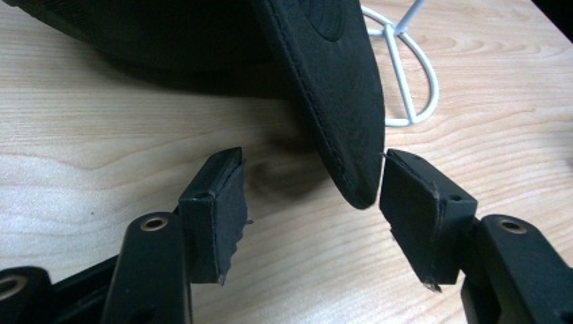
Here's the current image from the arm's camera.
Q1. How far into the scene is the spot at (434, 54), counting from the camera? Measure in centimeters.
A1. 27.7 centimeters

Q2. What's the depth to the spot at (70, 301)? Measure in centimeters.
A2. 6.1 centimeters

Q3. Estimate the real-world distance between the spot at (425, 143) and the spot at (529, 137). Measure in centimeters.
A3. 13.1 centimeters

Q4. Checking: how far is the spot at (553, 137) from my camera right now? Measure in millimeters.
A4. 277 millimeters

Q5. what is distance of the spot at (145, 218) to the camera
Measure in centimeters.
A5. 7.0 centimeters

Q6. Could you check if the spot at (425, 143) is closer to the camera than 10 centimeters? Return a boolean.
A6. false

